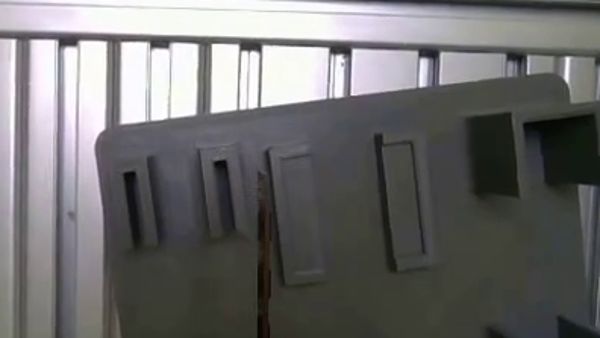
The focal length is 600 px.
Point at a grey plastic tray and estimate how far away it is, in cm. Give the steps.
Position in the image: (429, 290)
Edge pixels: (118, 312), (583, 273)
Size in pixels = √((583 − 118)² + (312 − 273)²) = 467 px
Actual size ≈ 20.5 cm
Distance = focal length × actual size / size in pixels = 600 × 20.5 / 467 = 26.3 cm
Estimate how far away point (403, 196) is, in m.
0.252
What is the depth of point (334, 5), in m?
0.262
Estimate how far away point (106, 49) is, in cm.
25.9
